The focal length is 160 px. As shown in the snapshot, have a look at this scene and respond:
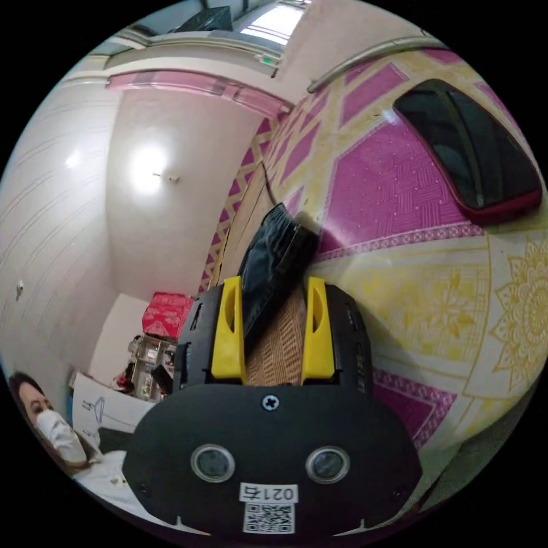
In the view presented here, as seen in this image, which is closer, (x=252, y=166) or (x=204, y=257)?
(x=252, y=166)

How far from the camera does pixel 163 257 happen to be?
7.790 ft

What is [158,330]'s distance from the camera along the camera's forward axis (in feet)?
8.171

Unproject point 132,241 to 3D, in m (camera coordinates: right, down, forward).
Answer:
(-2.400, -0.621, 2.045)

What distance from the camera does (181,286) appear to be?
9.523 ft

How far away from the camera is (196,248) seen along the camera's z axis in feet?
7.662

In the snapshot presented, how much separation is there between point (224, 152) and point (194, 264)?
1812 mm

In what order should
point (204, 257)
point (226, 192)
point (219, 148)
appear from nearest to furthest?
point (219, 148), point (226, 192), point (204, 257)

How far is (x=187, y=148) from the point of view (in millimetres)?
1325

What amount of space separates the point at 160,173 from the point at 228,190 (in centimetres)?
96.4

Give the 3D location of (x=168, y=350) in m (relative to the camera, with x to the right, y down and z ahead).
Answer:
(-2.107, 1.427, 2.602)

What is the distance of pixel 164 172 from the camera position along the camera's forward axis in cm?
147.9

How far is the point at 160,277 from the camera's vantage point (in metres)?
2.661

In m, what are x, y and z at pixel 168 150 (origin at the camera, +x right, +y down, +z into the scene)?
(-1.274, -1.526, 1.294)

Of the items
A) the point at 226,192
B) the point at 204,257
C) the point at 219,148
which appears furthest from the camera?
the point at 204,257

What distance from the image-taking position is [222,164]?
152.1 cm

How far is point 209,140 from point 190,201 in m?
0.822

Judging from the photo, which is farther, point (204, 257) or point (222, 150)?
point (204, 257)

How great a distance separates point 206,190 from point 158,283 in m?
2.183

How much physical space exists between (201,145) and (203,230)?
1156 millimetres

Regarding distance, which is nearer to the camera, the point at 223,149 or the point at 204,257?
the point at 223,149

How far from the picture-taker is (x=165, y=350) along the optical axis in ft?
8.462

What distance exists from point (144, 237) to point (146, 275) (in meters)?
0.928
